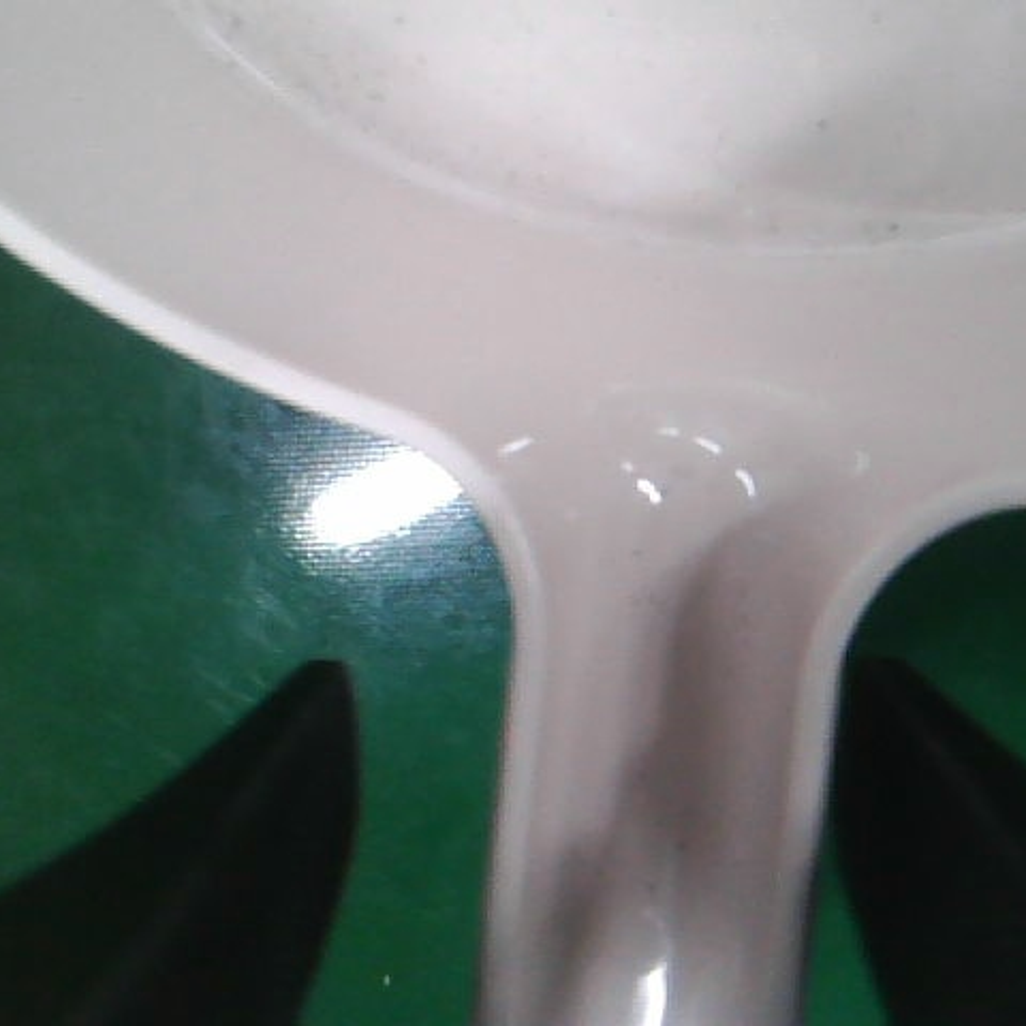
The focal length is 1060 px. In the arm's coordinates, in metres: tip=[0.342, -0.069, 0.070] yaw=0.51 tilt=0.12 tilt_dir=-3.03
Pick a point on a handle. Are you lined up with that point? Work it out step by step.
Handle: pixel (665, 813)
Going straight down, the gripper lands at: (604, 730)
Offset right in the picture ≈ 0.007 m
Offset up in the picture ≈ 0.005 m (as if seen from straight overhead; perspective puts the point's pixel below the landing spot)
Picture right, in the arm's axes = (cos(yaw), sin(yaw)) = (cos(0.51), sin(0.51)) = (0.873, 0.488)
Picture up, in the arm's axes = (-sin(yaw), cos(yaw)) = (-0.488, 0.873)
Move = offset right · picture right + offset up · picture up = 0.007 · (0.873, 0.488) + 0.005 · (-0.488, 0.873) = (0.004, 0.008) m
Target = tip + move = (0.342, -0.069) + (0.004, 0.008) = (0.346, -0.061) m
Length of the move = √(0.004² + 0.008²) = 0.009 m
Lined up (within 0.02 m)? 0.009 < 0.02, so yes
